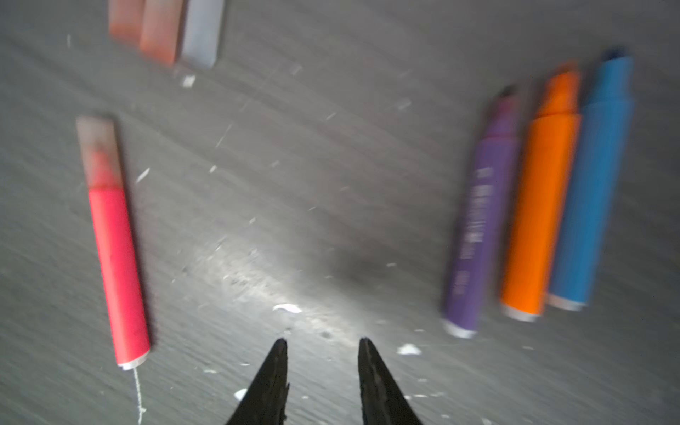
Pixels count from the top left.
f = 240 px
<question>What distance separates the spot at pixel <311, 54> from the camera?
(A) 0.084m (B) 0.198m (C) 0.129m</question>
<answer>C</answer>
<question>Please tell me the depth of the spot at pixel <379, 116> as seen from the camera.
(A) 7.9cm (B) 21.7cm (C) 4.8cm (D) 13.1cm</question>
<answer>D</answer>
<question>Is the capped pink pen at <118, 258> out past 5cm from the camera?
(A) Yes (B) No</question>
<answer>A</answer>
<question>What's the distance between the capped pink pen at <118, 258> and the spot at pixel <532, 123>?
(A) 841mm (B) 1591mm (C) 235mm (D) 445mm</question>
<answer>C</answer>
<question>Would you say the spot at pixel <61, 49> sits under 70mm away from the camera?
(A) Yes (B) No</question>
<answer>B</answer>
